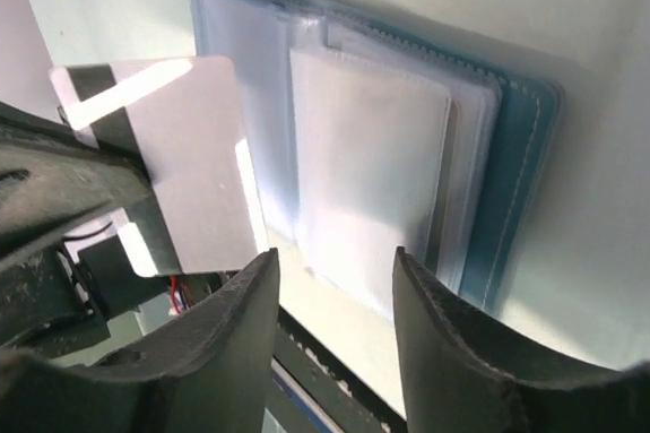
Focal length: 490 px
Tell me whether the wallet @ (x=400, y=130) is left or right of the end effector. right
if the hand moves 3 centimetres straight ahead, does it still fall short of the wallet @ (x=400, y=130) no
